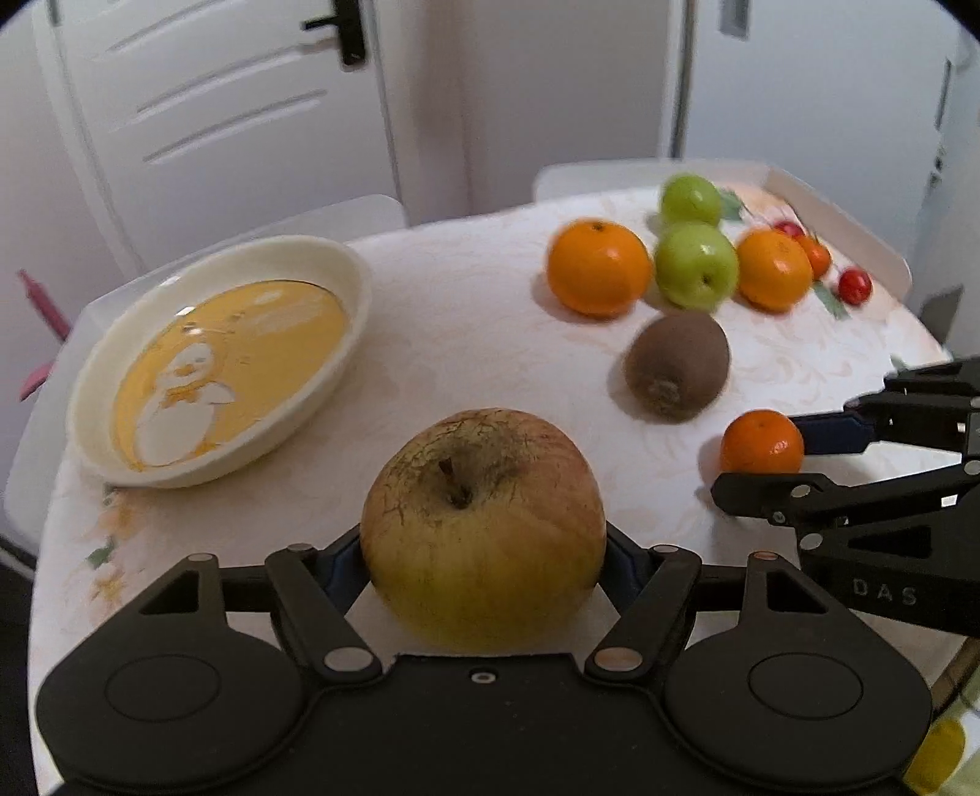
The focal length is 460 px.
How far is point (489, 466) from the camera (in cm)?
11.5
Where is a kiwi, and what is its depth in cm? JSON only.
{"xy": [678, 360], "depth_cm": 18.2}
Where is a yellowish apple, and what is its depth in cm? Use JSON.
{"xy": [484, 520], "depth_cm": 10.3}
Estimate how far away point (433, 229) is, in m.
0.32
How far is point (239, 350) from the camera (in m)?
0.24
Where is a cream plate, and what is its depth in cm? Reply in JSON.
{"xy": [219, 363], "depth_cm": 23.7}
